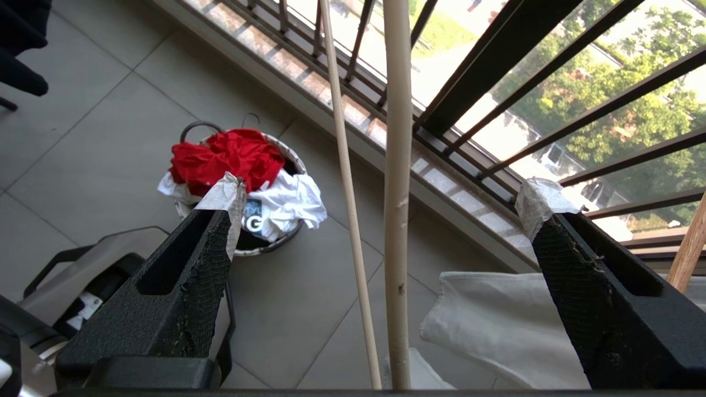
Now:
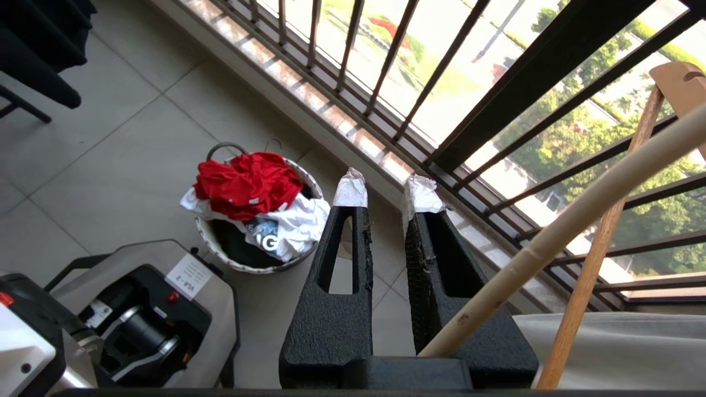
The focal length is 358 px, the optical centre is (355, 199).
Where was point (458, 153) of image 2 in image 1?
[446, 115]
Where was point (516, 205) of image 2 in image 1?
[510, 167]
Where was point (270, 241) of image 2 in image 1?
[254, 222]
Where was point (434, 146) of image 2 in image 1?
[422, 109]
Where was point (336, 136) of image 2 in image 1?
[318, 105]
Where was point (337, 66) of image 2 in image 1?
[312, 27]
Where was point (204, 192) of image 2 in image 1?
[180, 176]
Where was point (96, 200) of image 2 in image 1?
[77, 189]
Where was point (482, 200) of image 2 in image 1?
[474, 164]
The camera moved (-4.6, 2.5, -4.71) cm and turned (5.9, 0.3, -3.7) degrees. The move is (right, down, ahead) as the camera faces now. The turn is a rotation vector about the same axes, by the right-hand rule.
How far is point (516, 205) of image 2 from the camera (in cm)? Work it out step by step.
In image 1: (510, 167)
Lens distortion: small
With the camera's turn undone = (510, 167) rotated by (-5.9, -0.3, 3.7) degrees = (508, 214)
Shift in y = 214 - 205 = 9 px, too small to triangulate
Depth by eye ≈ 111.0 cm
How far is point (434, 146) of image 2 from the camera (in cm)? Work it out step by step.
In image 1: (422, 109)
Lens distortion: small
With the camera's turn undone = (422, 109) rotated by (-5.9, -0.3, 3.7) degrees = (423, 152)
Shift in x = 423 - 434 = -11 px
Pixels from centre = 423 - 355 = 68 px
Depth = (focal length · move right - pixels from centre · move ahead) / shift = (358 · (-4.6) - 68 · (-4.71)) / (-11) = (-1646.8 - (-320.28)) / (-11) = -1326.52 / (-11) = 120.6 cm
